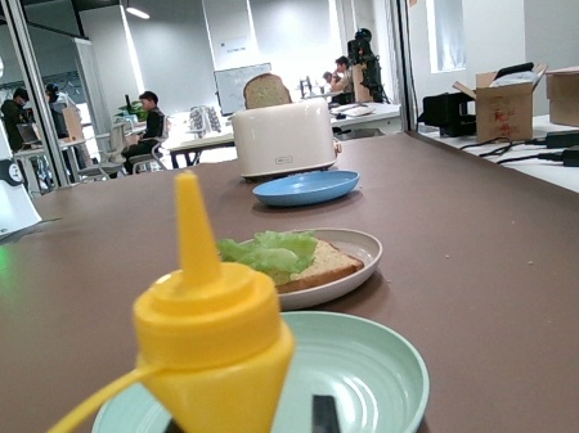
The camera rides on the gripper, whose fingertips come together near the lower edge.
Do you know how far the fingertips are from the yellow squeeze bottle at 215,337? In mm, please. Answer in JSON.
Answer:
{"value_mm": 67}
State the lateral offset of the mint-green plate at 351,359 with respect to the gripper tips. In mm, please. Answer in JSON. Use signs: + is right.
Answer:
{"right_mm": 53}
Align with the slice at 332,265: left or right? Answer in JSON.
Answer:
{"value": "right"}
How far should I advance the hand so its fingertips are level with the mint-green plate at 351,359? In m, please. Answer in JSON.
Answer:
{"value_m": 0.179}
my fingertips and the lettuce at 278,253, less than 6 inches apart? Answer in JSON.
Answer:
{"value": false}
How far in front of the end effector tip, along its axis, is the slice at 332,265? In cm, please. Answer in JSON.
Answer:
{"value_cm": 33.1}
